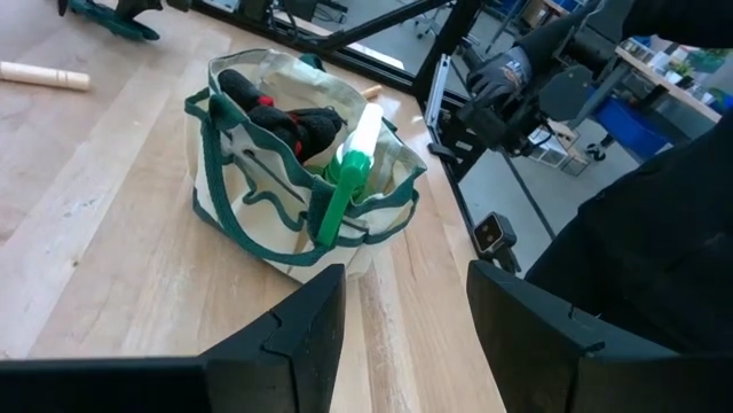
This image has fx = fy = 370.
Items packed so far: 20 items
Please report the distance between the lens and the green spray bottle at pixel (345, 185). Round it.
21 cm
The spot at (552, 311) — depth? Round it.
7 cm
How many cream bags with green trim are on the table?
One
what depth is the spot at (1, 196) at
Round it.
29 cm
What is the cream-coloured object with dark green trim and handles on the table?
A tote bag
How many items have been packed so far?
20 items
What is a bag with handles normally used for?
It is used for holding and carrying things.
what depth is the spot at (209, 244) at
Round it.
34 cm
